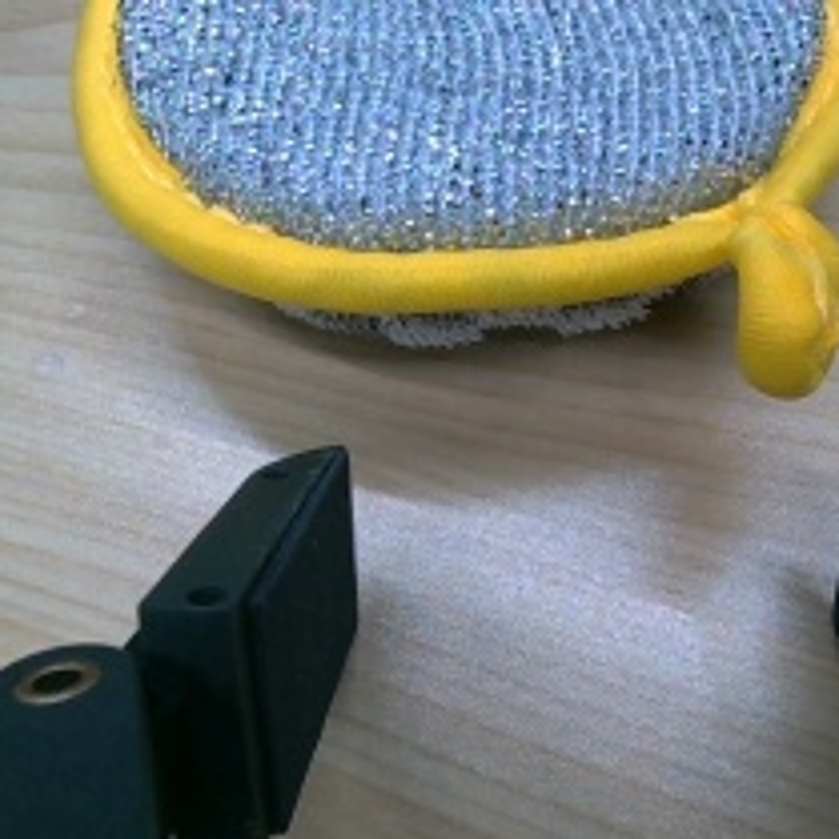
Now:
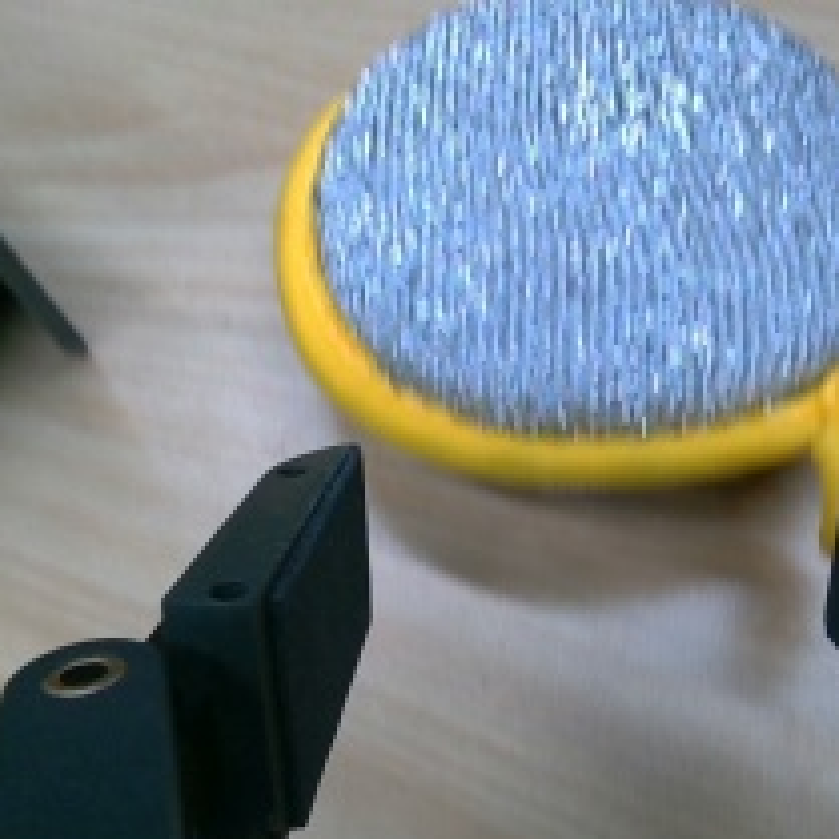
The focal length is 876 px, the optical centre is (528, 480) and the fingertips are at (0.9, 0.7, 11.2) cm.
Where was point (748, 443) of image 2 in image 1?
[649, 249]
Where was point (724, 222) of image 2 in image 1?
[619, 15]
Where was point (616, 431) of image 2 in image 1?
[478, 240]
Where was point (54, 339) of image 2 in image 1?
out of view
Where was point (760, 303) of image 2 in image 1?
[662, 97]
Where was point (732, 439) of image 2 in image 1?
[628, 245]
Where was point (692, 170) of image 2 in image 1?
out of view
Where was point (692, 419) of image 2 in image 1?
[576, 226]
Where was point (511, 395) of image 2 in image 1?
[344, 199]
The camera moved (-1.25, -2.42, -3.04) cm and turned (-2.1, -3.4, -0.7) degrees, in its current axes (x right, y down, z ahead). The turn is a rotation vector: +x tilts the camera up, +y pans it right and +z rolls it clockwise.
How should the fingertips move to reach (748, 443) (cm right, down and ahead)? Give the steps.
In image 1: (649, 249)
Lens distortion: small
Without the rotation = (649, 249) rotated by (2.1, 3.4, 0.7) degrees = (707, 214)
Shift in y = 214 - 443 = -229 px
Pixels from centre = 214 - 480 = -266 px
Depth = (focal length * move down - pixels from centre * move ahead) / shift = (876 * (-2.42) - (-266) * (-3.04)) / (-229) = (-2119.92 - 808.64) / (-229) = -2928.56 / (-229) = 12.8 cm
Right of the camera = (x - centre x) * depth / focal length = (748 - 528) * 12.8 / 876 = 3.2 cm
Down from the camera = (y - centre y) * depth / focal length = (443 - 480) * 12.8 / 876 = -0.5 cm
Offset = (right, down, depth) - fingertips = (3.2, -0.5, 12.8) - (0.9, 0.7, 11.2) = (2.3, -1.2, 1.6) cm
Is that point where the fingertips would close? no
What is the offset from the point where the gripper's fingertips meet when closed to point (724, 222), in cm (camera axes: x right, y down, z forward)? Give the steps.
In image 1: (619, 15)
Lens distortion: small
Without the rotation = (619, 15) rotated by (2.1, 3.4, 0.7) degrees = (680, -30)
Shift in y = -30 - 222 = -252 px
Pixels from centre = -30 - 480 = -510 px
Depth = (focal length * move down - pixels from centre * move ahead) / shift = (876 * (-2.42) - (-510) * (-3.04)) / (-252) = (-2119.92 - 1550.4) / (-252) = -3670.32 / (-252) = 14.6 cm
Right of the camera = (x - centre x) * depth / focal length = (724 - 528) * 14.6 / 876 = 3.3 cm
Down from the camera = (y - centre y) * depth / focal length = (222 - 480) * 14.6 / 876 = -4.3 cm
Offset = (right, down, depth) - fingertips = (3.3, -4.3, 14.6) - (0.9, 0.7, 11.2) = (2.4, -5.0, 3.4) cm
Is that point where the fingertips would close? no
